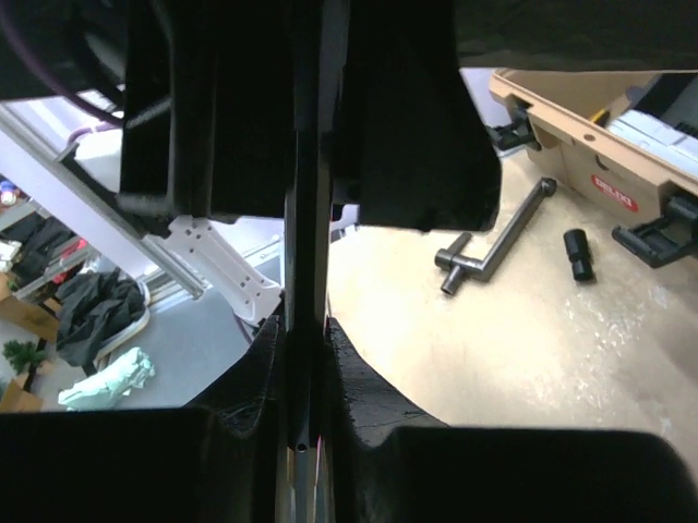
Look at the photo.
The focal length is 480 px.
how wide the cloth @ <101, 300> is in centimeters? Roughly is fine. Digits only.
19
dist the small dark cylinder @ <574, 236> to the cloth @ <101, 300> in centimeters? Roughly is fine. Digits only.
90
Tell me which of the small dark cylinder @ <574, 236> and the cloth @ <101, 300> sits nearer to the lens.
small dark cylinder
